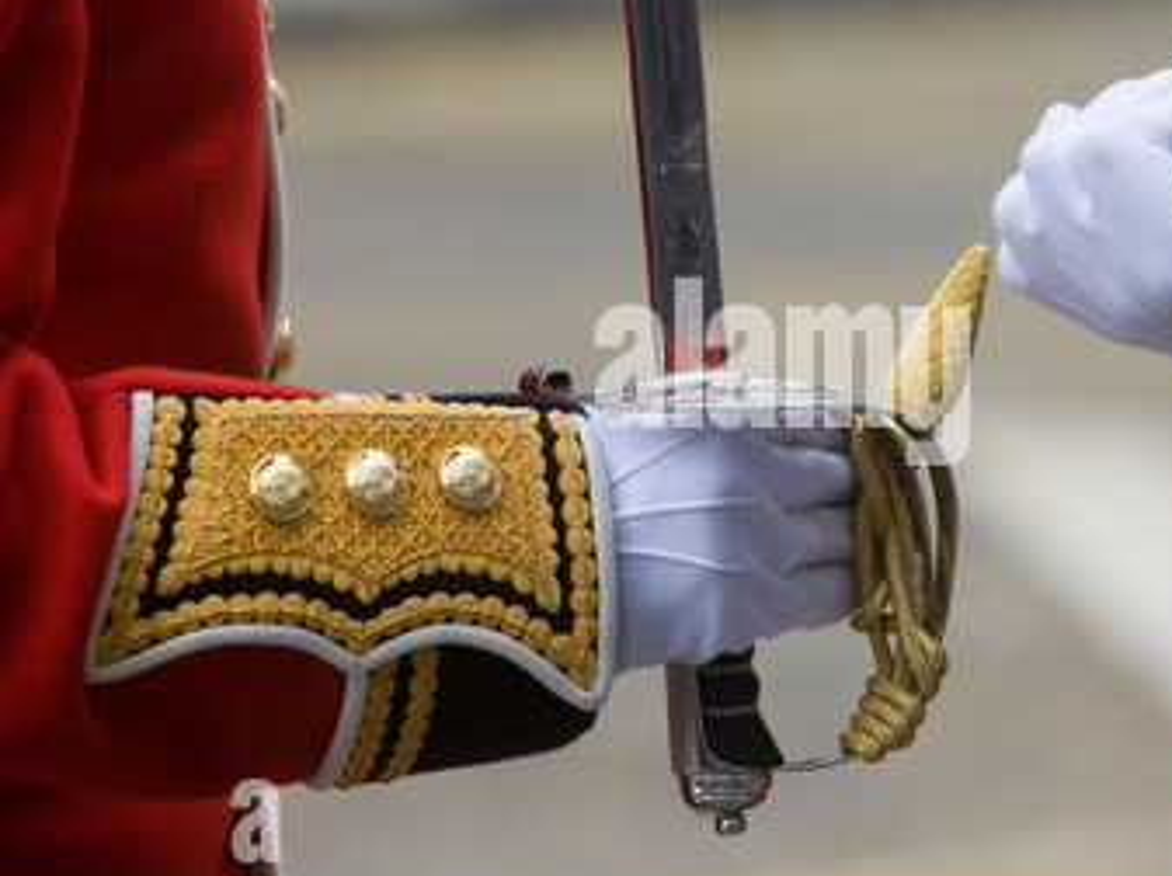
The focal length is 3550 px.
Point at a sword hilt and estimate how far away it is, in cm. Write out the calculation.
Position in the image: (721, 738)
Opposite edges: (711, 662), (732, 832)
Size in pixels = √((732 - 711)² + (832 - 662)²) = 171 px
Actual size ≈ 5.9 cm
Distance = focal length · actual size / size in pixels = 3550 · 5.9 / 171 = 122.5 cm
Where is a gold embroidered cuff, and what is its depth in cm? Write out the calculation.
Position in the image: (363, 544)
Opposite edges: (126, 530), (592, 557)
Size in pixels = √((592 - 126)² + (557 - 530)²) = 467 px
Actual size ≈ 15.0 cm
Distance = focal length · actual size / size in pixels = 3550 · 15.0 / 467 = 114.0 cm
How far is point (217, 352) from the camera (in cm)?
122.7
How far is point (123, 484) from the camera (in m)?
1.110
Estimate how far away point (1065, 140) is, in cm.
123.3
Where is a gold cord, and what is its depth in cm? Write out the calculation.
Position in the image: (905, 526)
Opposite edges: (878, 759), (972, 248)
Size in pixels = √((972 - 878)² + (759 - 248)²) = 520 px
Actual size ≈ 17.8 cm
Distance = focal length · actual size / size in pixels = 3550 · 17.8 / 520 = 121.5 cm
